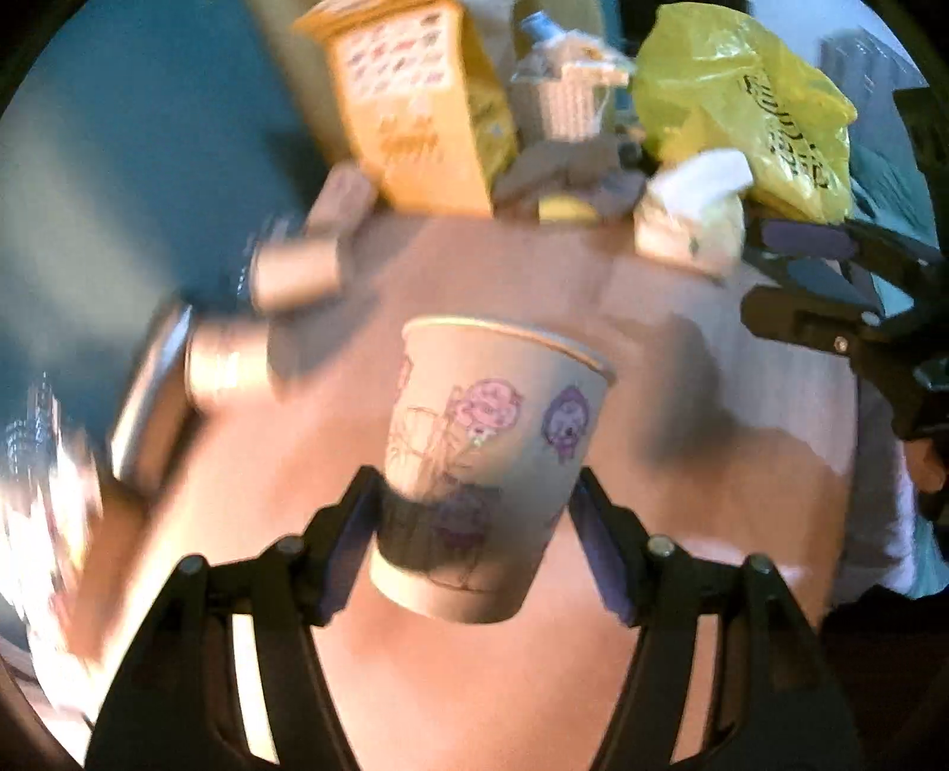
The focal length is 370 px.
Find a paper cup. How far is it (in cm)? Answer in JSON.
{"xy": [496, 410], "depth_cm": 8.5}
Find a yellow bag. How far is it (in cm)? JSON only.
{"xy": [420, 95], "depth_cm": 24.0}
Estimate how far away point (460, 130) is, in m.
0.259
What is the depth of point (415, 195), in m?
0.341
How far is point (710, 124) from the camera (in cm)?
20.6
